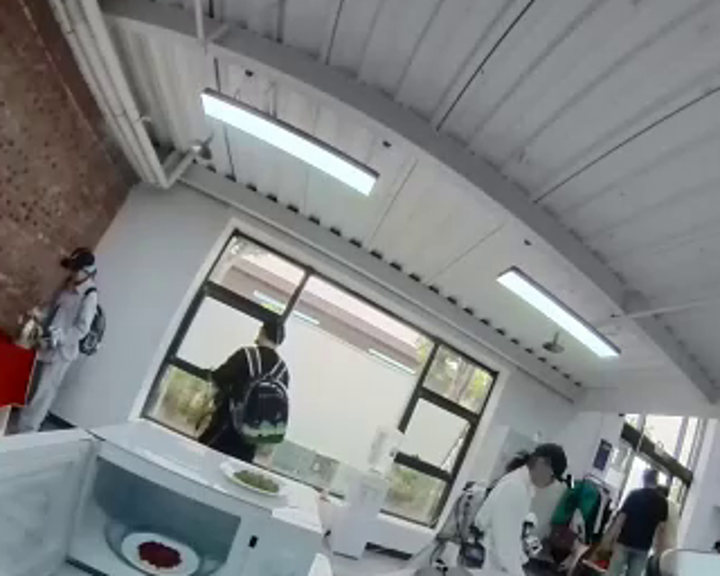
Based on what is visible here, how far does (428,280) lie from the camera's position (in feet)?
12.270

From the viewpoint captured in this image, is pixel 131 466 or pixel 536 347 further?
pixel 536 347

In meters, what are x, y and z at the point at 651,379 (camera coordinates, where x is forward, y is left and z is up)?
(2.801, -3.150, -0.784)

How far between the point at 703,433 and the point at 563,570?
4373mm

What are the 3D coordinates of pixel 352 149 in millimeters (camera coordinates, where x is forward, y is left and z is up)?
(2596, 75, 1004)

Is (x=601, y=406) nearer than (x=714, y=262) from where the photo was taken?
No

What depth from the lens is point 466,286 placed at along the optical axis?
135.64 inches

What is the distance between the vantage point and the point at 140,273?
3447 millimetres

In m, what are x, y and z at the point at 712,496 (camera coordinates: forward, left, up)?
(3.418, -6.579, -3.399)

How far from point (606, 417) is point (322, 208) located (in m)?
4.769

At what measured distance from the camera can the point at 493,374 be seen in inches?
161.96

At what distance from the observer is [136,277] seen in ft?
11.236

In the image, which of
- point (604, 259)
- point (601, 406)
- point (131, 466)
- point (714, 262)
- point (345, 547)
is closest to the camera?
point (131, 466)

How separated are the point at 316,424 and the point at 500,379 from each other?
7.690 feet

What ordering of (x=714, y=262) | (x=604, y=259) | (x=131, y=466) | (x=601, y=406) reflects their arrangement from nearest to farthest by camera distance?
(x=131, y=466), (x=714, y=262), (x=604, y=259), (x=601, y=406)

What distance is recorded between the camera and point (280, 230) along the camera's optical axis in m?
3.903

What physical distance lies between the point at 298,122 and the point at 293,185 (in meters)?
0.853

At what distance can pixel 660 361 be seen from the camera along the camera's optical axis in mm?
2489

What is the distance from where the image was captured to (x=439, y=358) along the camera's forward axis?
406.4 centimetres

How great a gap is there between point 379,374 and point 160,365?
7.695ft

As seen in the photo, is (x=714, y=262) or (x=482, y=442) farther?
(x=482, y=442)

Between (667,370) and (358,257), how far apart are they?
3.458 meters

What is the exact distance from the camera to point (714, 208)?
4.205ft
